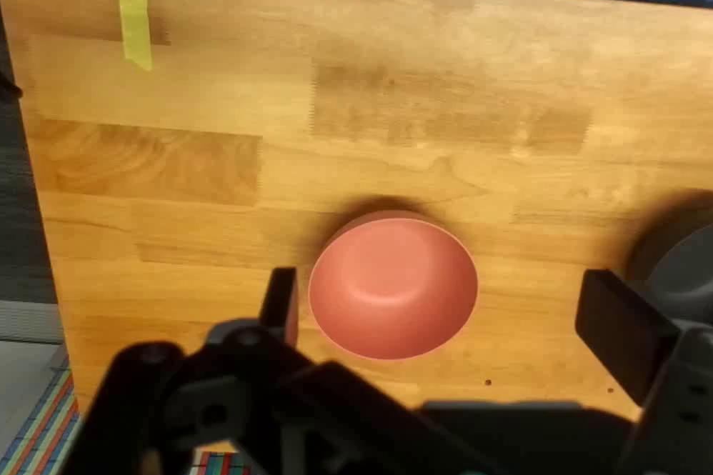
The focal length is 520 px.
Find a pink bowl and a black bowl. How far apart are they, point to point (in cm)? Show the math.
Pink bowl: pixel (392, 283), depth ≈ 58.9 cm
Black bowl: pixel (710, 268), depth ≈ 58.5 cm
Gap in the image plane ≈ 35.4 cm
Depth gap = 58.9 - 58.5 = 0.4 cm
Distance = √(gap in the image plane² + depth gap²) = √(35.4² + 0.4²) = 35.4 cm
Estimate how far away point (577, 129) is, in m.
0.512
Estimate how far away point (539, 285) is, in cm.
59.1
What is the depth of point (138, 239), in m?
0.565
